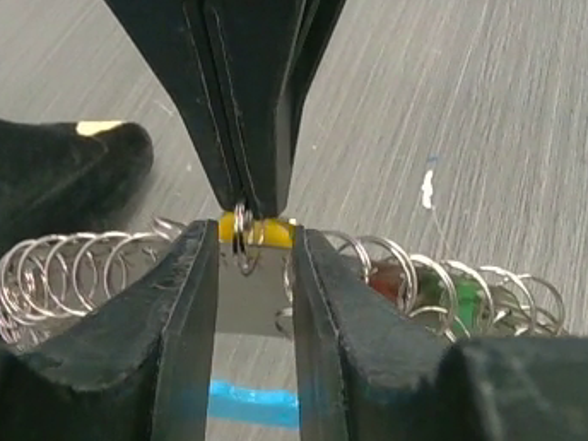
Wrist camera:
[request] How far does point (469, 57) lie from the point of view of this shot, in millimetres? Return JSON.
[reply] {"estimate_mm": 515}
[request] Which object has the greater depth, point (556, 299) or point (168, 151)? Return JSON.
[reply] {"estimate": "point (168, 151)"}
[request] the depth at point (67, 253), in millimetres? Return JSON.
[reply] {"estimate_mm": 179}
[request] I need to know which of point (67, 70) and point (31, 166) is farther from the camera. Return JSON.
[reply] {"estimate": "point (67, 70)"}
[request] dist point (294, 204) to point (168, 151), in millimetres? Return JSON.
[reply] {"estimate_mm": 124}
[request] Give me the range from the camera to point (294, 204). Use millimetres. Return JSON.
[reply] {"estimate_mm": 462}
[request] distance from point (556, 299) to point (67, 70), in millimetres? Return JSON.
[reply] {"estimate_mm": 476}
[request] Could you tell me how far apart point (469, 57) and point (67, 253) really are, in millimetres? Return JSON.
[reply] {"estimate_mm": 412}
